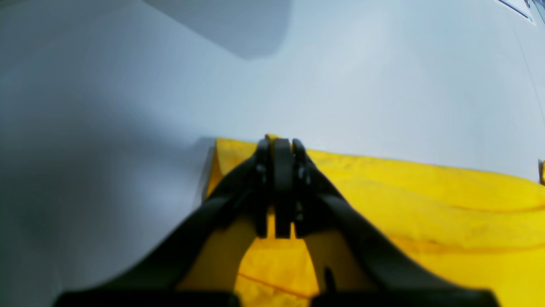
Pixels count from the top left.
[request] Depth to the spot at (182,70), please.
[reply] Around 25.9cm.
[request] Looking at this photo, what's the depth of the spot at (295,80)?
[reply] Around 28.2cm.
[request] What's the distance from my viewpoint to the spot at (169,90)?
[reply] Around 25.1cm.
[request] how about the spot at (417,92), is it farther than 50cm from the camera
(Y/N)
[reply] N.
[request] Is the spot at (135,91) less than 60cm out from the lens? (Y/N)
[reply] Y.
